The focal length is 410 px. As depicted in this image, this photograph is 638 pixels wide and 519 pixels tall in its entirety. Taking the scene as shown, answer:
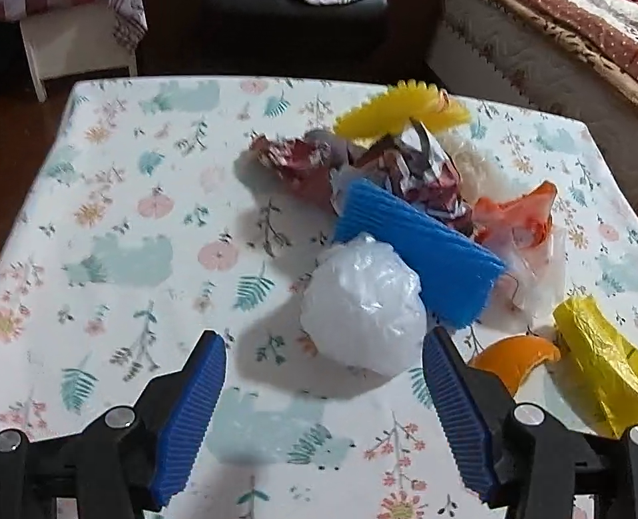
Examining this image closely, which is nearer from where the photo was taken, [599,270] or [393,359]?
[393,359]

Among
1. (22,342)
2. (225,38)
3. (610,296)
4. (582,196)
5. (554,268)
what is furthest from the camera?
(225,38)

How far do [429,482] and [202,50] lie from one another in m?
1.198

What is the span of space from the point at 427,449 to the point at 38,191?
0.924ft

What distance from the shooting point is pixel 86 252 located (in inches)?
8.56

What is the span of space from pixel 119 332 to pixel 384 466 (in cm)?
14.6

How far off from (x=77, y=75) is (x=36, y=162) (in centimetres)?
43.4

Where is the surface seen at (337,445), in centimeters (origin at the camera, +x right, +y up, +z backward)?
(0.8, -8.5, -17.4)

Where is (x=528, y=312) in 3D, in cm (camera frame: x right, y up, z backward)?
(12.3, -3.3, -21.8)

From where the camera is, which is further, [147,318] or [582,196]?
[582,196]

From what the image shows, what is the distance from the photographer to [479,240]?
0.763ft

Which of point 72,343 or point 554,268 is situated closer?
point 72,343

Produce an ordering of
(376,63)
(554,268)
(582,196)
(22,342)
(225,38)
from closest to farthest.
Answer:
(22,342), (554,268), (582,196), (225,38), (376,63)

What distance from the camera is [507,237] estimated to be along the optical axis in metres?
0.214

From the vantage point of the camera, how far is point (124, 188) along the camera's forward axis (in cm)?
25.2

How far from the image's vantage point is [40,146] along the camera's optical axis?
0.980 m

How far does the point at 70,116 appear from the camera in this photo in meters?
0.277

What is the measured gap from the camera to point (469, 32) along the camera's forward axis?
3.292 feet

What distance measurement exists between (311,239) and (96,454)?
0.194m

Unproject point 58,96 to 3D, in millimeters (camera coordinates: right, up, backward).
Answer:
(-903, 545, -1126)

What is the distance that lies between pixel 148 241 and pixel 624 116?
811 mm

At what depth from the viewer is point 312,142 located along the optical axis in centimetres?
25.8

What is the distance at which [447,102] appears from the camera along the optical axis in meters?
0.203
